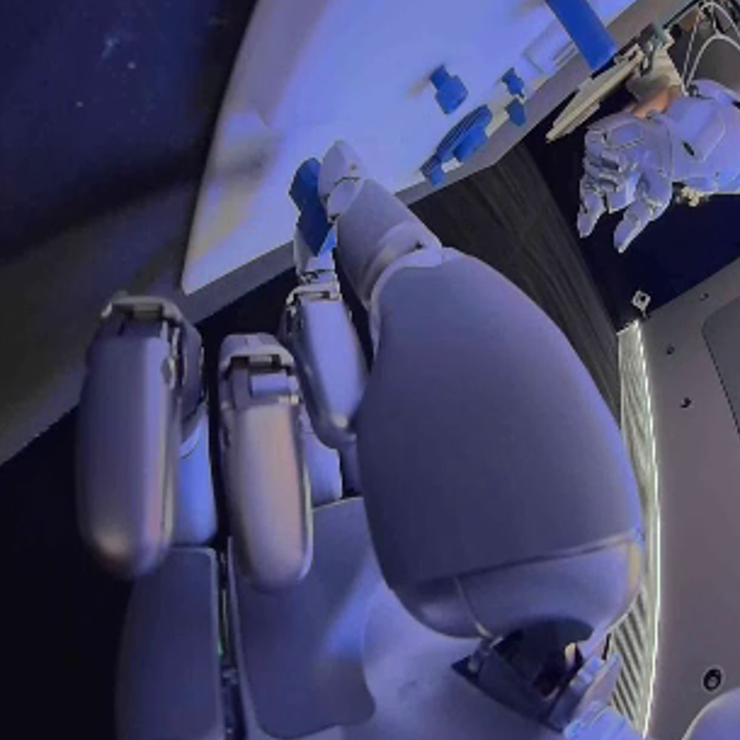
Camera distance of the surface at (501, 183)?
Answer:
It's roughly 1.57 metres from the lens.
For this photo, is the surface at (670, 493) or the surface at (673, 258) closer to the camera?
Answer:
The surface at (670, 493) is nearer the lens.
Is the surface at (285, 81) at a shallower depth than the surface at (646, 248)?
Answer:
yep
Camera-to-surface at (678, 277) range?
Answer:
It's roughly 2.16 metres from the lens.
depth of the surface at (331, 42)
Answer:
Its depth is about 0.06 metres.
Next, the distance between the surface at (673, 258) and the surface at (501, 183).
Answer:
It comes to 2.15 metres.
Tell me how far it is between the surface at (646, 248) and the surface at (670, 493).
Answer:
About 1.96 metres apart.
